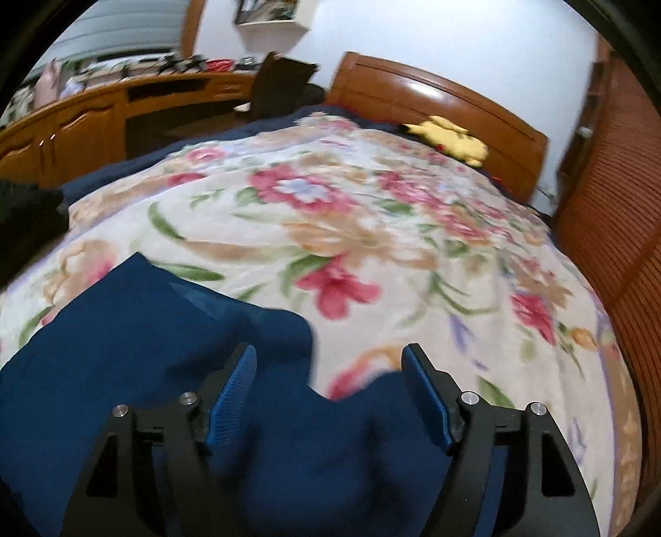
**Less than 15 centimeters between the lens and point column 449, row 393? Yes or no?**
yes

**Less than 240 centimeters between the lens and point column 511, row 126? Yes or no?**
yes

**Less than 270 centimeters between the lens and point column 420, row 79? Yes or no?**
yes

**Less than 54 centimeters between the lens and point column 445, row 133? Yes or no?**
no

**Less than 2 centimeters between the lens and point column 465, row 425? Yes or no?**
no

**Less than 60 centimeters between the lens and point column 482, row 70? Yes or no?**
no

